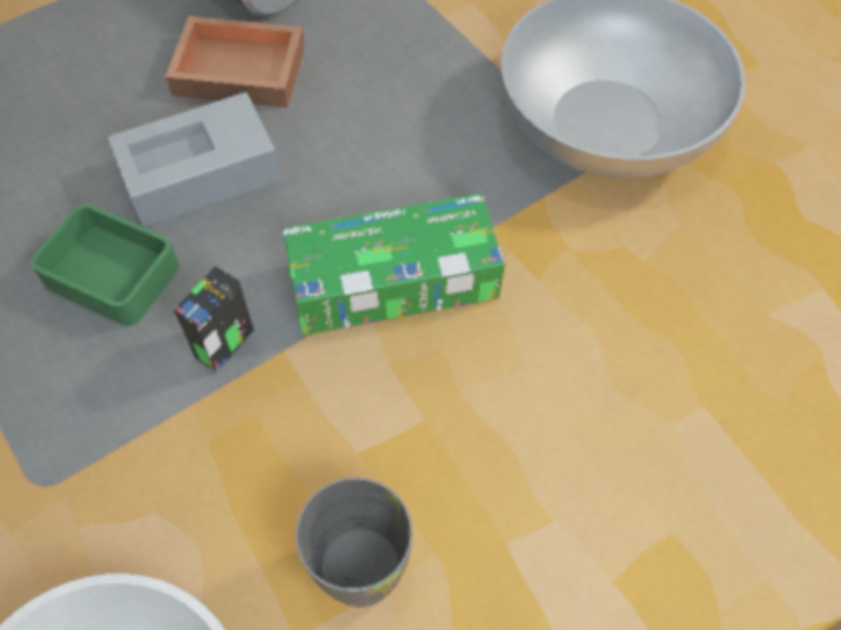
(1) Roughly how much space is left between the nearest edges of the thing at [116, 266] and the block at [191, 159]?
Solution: Around 12 mm.
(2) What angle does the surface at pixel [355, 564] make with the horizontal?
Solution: Around 0°.
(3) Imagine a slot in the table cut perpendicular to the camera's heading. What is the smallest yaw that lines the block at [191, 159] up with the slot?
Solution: Around 25°.
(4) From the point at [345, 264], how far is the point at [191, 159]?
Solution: Around 135 mm.
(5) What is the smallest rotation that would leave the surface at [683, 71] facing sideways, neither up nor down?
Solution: Around 51°.
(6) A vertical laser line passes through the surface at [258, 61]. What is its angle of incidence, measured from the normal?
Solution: Around 0°.
